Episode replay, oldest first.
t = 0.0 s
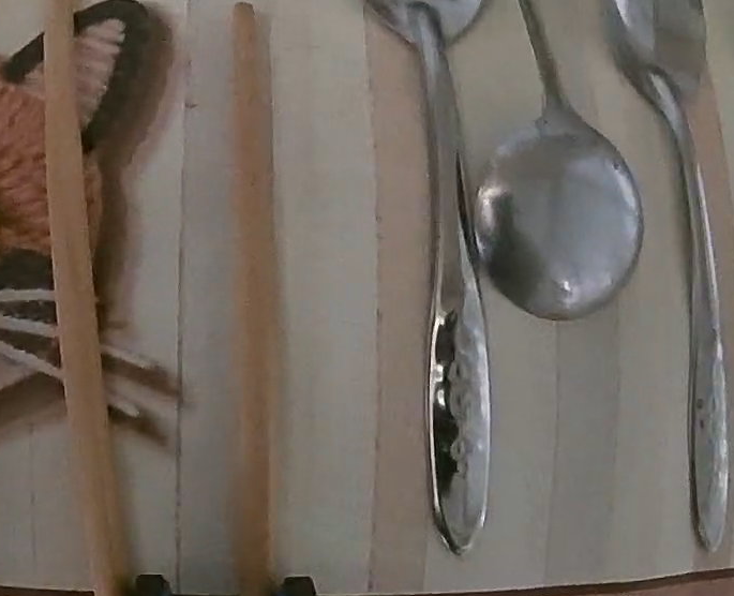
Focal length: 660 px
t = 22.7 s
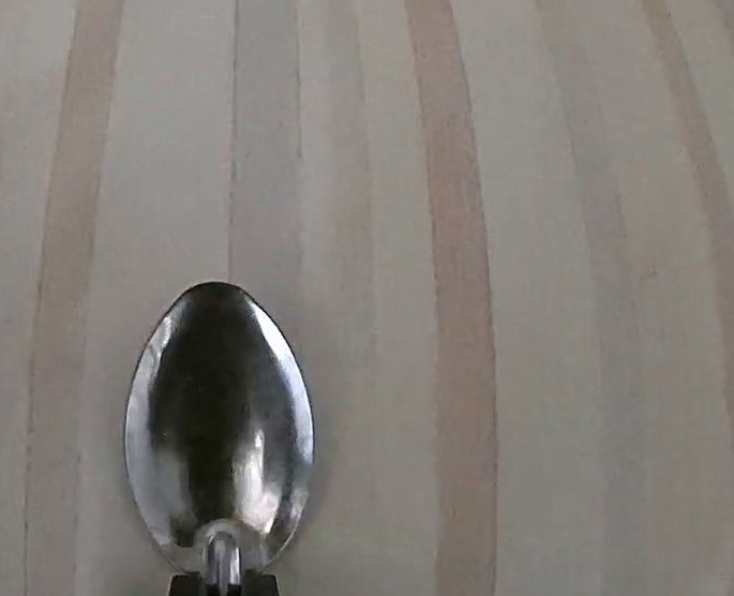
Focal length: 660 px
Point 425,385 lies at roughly 14 cm from the camera.
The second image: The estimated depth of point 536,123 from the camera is 16 cm.
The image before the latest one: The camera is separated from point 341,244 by 13 cm.
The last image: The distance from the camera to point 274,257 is 14 cm.
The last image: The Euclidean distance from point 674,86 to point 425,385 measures 13 cm.
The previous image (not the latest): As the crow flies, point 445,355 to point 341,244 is 3 cm.
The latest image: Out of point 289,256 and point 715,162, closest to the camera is point 289,256.
